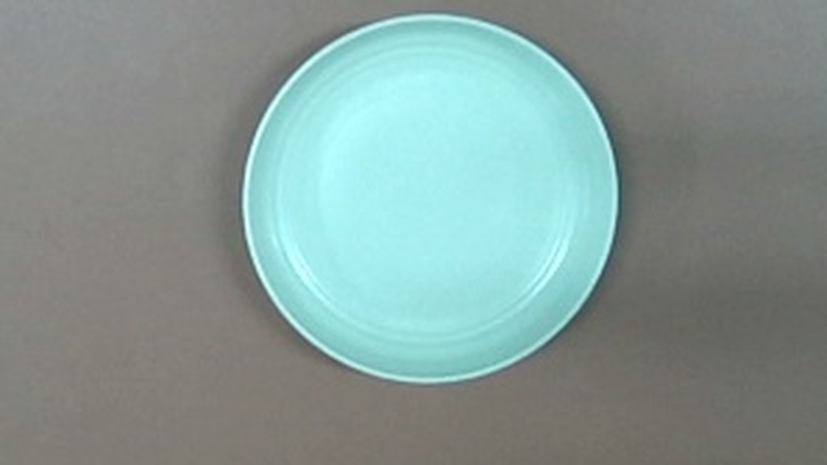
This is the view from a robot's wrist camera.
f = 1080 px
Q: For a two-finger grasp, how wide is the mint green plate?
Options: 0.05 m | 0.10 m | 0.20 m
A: 0.20 m
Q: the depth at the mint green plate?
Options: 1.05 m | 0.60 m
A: 0.60 m
